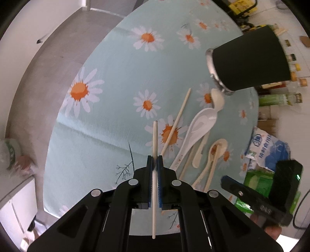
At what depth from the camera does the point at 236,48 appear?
13.9cm

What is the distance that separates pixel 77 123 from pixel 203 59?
24.6 centimetres

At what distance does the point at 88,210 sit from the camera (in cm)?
4.9

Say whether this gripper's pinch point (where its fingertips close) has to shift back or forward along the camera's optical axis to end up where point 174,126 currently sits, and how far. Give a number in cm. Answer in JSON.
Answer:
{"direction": "forward", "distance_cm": 3.9}

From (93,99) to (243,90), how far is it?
0.37 metres

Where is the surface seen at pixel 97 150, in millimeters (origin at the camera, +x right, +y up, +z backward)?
(-70, -25, -130)

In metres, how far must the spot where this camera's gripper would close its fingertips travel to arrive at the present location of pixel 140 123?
0.05

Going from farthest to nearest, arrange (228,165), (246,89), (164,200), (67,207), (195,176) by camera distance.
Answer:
(246,89) > (228,165) > (195,176) > (67,207) > (164,200)

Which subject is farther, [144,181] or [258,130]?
[258,130]

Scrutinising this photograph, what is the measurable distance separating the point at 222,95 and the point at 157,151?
0.20 m

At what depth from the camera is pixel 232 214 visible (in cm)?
4.5

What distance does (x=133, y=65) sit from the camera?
0.477ft

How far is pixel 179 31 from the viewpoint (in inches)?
6.98

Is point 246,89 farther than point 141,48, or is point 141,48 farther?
point 246,89

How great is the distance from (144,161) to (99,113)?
0.08 metres

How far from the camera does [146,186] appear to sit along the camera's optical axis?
0.08m

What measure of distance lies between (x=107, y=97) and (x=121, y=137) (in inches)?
2.10

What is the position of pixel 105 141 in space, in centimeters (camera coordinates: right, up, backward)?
(-6.1, -1.4, -13.4)

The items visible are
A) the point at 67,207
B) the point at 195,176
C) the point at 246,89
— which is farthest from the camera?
the point at 246,89

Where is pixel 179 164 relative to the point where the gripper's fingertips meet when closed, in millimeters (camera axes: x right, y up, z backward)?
(36, -17, -40)

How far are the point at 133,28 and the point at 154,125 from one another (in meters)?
0.17

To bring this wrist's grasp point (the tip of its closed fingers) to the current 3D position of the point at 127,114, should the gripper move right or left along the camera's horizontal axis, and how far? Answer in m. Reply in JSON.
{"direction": "left", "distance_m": 0.035}

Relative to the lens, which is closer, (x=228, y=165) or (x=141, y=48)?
(x=141, y=48)

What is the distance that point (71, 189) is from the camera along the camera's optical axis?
11.3cm

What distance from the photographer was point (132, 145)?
0.485ft

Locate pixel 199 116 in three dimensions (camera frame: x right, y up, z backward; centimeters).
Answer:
(6.2, 1.9, -16.4)

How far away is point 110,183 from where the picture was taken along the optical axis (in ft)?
0.45
